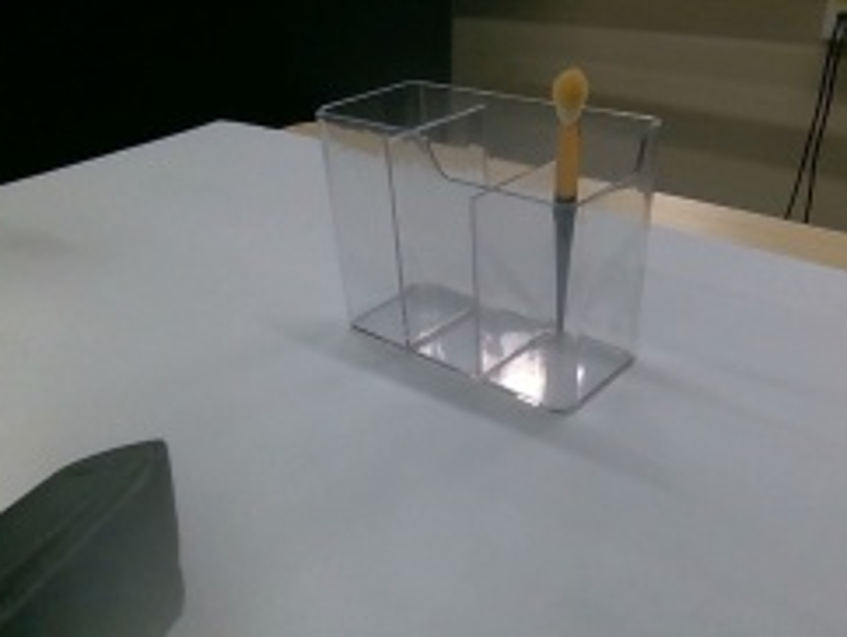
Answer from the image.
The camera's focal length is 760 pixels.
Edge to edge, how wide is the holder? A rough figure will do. Around 13 cm.
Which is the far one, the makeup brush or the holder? The holder.
